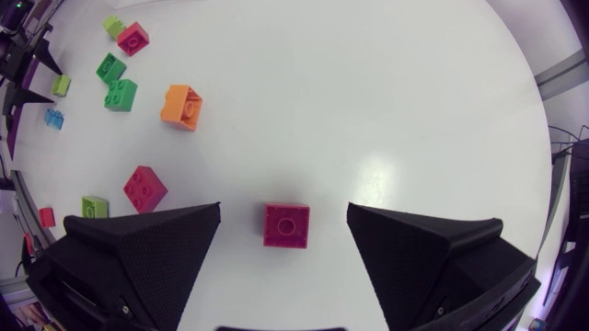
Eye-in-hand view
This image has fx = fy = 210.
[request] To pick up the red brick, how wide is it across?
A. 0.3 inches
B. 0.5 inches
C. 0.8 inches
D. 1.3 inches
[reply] D
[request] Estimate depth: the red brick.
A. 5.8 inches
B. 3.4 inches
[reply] A
